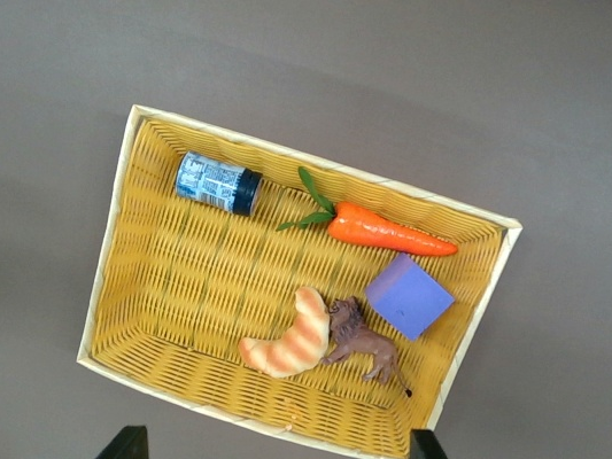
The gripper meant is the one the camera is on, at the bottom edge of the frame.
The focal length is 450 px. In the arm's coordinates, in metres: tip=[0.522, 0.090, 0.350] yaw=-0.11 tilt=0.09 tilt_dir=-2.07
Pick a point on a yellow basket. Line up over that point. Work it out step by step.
Yellow basket: at (193, 275)
Spot straight below the gripper: (310, 268)
Error right in the picture ~ -0.135 m
Error up in the picture ~ -0.008 m
Picture right, in the arm's axes = (cos(yaw), sin(yaw)) = (cos(-0.11), sin(-0.11)) = (0.994, -0.110)
Picture up, in the arm's axes = (-sin(yaw), cos(yaw)) = (0.110, 0.994)
Move = error right * picture right + error up * picture up = -0.135 * (0.994, -0.110) + (-0.008) * (0.110, 0.994) = (-0.135, 0.007) m
New position = tip + move = (0.522, 0.090) + (-0.135, 0.007) = (0.387, 0.097) m
Length of the move = sqrt((-0.135)**2 + 0.007**2) = 0.135 m
Lined up already (within 0.02 m)? 0.135 >= 0.02, so no
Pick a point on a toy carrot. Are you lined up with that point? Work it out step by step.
Toy carrot: at (354, 224)
Spot straight below the gripper: (310, 268)
Error right in the picture ~ 0.046 m
Error up in the picture ~ 0.052 m
Picture right, in the arm's axes = (cos(yaw), sin(yaw)) = (cos(-0.11), sin(-0.11)) = (0.994, -0.110)
Picture up, in the arm's axes = (-sin(yaw), cos(yaw)) = (0.110, 0.994)
Move = error right * picture right + error up * picture up = 0.046 * (0.994, -0.110) + 0.052 * (0.110, 0.994) = (0.051, 0.047) m
New position = tip + move = (0.522, 0.090) + (0.051, 0.047) = (0.573, 0.137) m
Length of the move = sqrt(0.051**2 + 0.047**2) = 0.069 m
Lined up (within 0.02 m)? 0.069 >= 0.02, so no
